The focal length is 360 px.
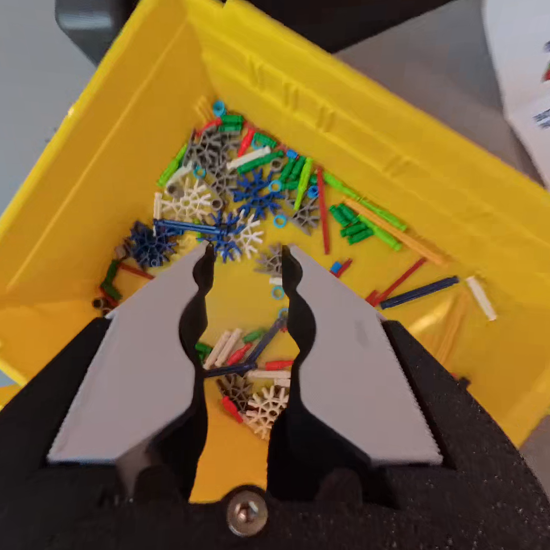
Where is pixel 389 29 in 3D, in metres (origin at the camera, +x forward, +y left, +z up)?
(0.270, -0.080, 0.176)

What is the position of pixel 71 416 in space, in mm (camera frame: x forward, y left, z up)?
(67, 40, -28)

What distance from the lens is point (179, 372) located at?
3.05 inches

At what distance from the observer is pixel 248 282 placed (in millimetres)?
264

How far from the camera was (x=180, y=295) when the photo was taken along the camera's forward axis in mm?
103

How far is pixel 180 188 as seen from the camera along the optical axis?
0.849ft

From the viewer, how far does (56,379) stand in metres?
0.07

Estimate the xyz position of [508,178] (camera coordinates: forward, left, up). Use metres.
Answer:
(0.163, -0.099, 0.041)

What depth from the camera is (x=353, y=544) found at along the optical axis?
0.159 feet

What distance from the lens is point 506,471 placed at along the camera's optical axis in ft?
0.21

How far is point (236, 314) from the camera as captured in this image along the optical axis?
0.26 metres

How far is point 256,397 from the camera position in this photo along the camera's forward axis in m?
0.25
